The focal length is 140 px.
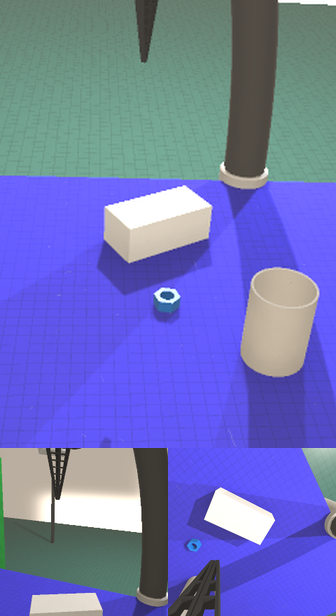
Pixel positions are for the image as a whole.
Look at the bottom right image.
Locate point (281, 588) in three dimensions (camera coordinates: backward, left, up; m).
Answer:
(-0.504, -0.104, -0.197)

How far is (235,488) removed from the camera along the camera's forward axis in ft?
1.21

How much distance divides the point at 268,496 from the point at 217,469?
14.1 centimetres

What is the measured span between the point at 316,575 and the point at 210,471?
1.479 feet

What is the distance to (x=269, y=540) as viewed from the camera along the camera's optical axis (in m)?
0.43

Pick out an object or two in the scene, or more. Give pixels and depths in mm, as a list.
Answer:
- nut (193, 547): 428 mm
- box (239, 516): 334 mm

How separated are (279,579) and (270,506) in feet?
0.84

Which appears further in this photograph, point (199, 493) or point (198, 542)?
point (198, 542)

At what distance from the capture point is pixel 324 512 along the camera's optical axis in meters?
0.40

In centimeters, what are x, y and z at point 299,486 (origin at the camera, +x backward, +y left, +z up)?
(-36.7, -12.0, 11.6)

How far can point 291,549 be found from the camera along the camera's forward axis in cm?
44.1

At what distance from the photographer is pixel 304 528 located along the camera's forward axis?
0.41 meters

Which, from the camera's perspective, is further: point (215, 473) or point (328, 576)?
point (328, 576)

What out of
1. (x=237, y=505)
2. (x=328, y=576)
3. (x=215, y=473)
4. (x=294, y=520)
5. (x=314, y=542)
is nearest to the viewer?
(x=237, y=505)

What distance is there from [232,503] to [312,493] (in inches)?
8.24

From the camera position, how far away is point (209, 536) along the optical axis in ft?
1.38

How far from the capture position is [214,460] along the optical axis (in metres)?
0.34

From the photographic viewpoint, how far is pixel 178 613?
0.263 ft
